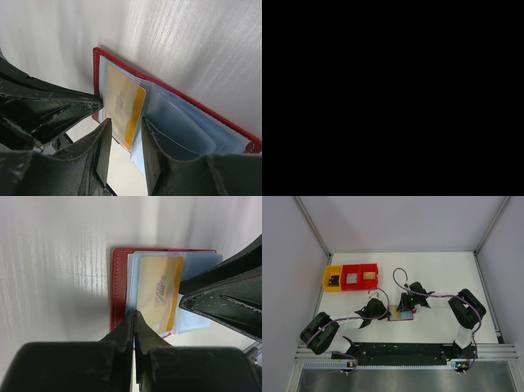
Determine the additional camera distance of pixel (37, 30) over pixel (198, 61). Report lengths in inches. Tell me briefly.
My estimate is 6.1in.

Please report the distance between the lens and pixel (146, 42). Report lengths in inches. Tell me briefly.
Depth: 5.0in.

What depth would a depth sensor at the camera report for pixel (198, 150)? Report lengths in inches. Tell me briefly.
It's 4.7in away.

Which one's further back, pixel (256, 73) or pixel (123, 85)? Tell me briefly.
Pixel (123, 85) is further away.

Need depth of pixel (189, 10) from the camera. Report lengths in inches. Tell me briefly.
I'd estimate 3.9in.

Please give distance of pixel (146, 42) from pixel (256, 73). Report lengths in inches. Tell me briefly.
Approximately 3.0in.

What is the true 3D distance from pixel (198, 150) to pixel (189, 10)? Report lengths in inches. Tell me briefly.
Close to 3.8in.

